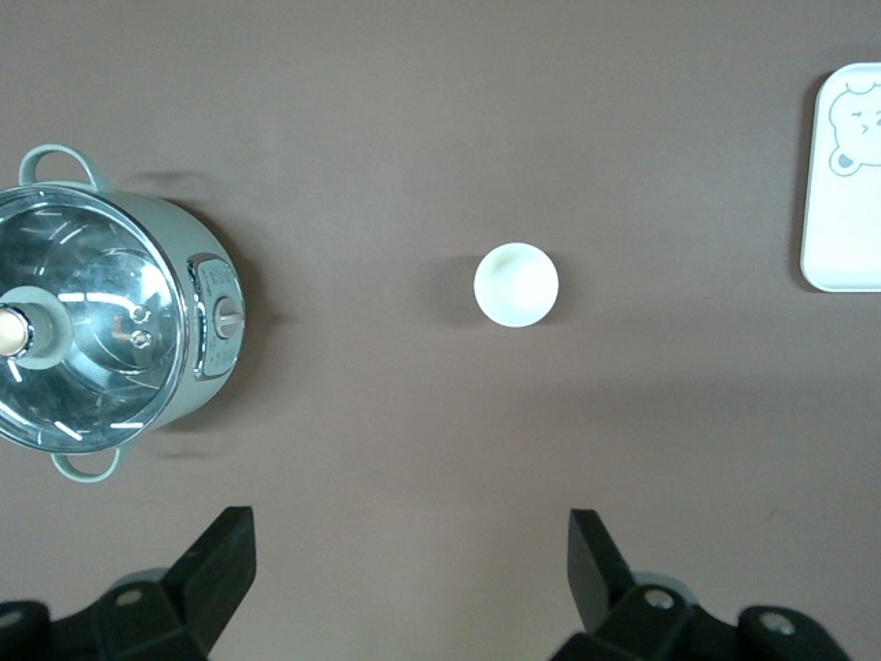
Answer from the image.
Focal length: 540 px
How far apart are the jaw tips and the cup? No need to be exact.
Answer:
Around 39 centimeters
